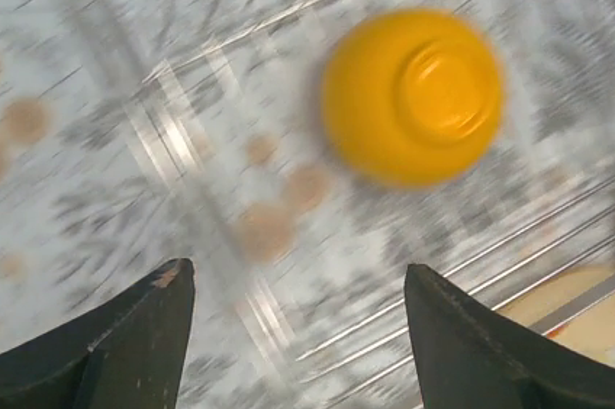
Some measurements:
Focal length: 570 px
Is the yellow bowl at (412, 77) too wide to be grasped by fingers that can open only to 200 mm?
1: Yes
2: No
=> 2
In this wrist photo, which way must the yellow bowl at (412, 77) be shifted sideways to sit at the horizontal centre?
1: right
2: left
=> 2
